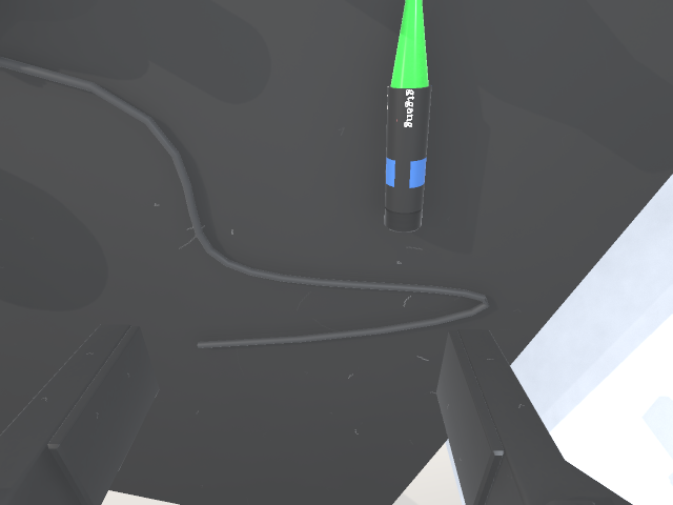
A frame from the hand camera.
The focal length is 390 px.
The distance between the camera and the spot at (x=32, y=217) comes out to 7.9 in.
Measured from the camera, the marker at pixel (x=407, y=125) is 6.3 in away.
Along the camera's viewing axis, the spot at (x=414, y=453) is 11.8 in out.
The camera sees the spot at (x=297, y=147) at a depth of 7.2 in.
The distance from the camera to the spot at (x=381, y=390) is 10.4 in.
